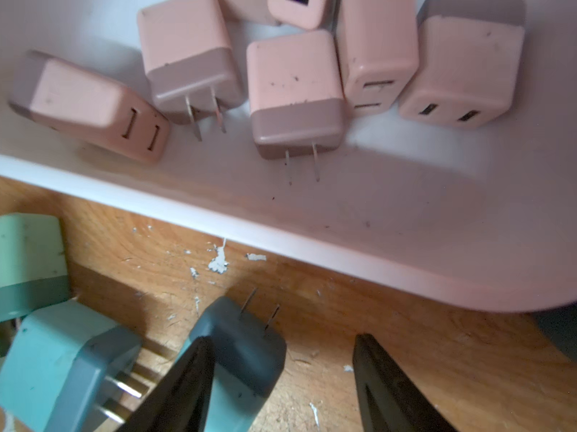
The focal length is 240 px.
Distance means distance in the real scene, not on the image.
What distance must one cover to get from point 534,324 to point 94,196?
0.620 feet

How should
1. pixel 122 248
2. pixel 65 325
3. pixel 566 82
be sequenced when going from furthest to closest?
pixel 122 248 > pixel 65 325 > pixel 566 82

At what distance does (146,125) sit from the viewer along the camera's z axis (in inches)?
4.41

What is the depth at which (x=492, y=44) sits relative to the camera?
0.331 feet

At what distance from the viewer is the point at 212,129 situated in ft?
0.440

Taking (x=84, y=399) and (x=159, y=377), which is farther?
(x=159, y=377)

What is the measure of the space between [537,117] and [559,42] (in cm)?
2.7

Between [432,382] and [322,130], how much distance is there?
124 millimetres

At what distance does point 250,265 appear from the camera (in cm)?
12.9

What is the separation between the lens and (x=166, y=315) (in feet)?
0.425

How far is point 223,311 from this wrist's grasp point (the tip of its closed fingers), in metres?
0.032

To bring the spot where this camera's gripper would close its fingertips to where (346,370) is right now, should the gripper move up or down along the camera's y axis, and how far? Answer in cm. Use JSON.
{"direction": "down", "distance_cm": 2.3}

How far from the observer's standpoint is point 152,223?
0.438 ft

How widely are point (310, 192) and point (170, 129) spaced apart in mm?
84

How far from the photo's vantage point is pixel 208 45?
0.106 m

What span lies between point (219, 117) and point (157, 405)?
105 millimetres

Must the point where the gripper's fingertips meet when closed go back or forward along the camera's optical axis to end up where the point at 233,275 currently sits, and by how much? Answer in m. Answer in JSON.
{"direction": "forward", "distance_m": 0.033}

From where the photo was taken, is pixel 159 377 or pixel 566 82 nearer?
pixel 566 82

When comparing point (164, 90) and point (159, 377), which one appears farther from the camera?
point (159, 377)

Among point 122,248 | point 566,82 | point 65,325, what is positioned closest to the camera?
point 566,82

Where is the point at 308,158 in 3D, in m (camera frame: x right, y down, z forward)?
(0.011, -0.029, 0.131)

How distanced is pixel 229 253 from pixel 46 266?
3.59 inches

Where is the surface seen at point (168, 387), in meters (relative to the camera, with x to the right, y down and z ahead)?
(-0.034, 0.045, 0.068)

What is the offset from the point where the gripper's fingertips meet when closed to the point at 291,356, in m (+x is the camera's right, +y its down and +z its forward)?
(0.003, 0.018, 0.029)

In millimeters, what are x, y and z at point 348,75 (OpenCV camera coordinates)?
(24, -52, 96)

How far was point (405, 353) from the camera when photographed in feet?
0.402

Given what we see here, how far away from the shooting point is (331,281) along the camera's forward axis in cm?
12.7
